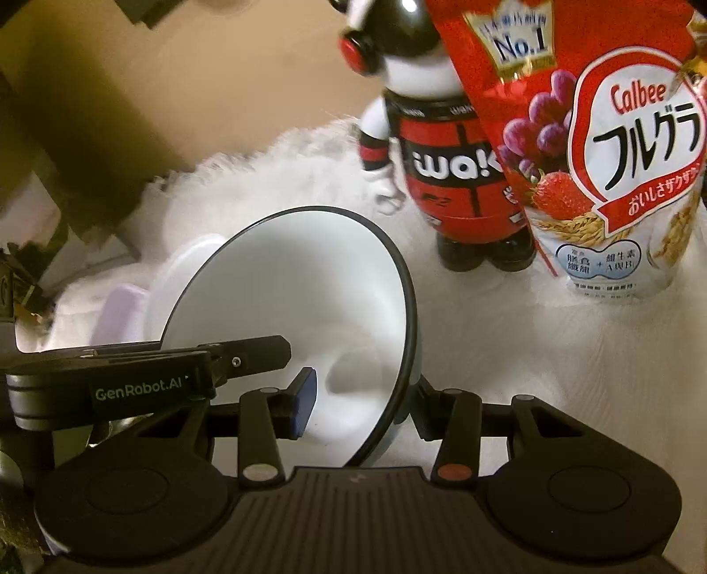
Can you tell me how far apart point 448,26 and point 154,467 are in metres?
0.167

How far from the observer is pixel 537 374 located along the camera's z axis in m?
0.201

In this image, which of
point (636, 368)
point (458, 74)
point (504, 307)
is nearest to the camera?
point (458, 74)

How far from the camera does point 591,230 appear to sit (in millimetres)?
147

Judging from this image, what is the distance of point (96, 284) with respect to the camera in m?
0.450

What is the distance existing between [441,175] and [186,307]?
15.5 cm

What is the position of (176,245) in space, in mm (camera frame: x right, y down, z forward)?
(-237, -69, 380)

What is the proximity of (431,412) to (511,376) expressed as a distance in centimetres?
14.6

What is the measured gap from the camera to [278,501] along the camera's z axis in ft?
0.160

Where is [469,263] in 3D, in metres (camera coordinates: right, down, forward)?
(0.092, -0.029, 0.261)

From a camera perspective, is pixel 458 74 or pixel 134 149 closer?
pixel 458 74

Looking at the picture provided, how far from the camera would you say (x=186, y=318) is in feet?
0.488

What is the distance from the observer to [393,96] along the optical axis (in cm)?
15.7

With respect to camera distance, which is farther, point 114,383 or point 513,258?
point 513,258

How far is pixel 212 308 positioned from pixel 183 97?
0.950ft

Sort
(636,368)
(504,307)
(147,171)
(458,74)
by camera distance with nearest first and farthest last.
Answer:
1. (458,74)
2. (636,368)
3. (504,307)
4. (147,171)

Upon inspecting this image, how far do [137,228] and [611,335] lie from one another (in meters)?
0.549

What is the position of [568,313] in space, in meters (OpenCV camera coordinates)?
(0.156, 0.011, 0.209)

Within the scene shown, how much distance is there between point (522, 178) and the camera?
0.144 m

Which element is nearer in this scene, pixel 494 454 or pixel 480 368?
pixel 494 454

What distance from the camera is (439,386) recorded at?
228 millimetres

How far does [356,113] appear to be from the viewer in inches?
10.89

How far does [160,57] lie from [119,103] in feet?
0.363
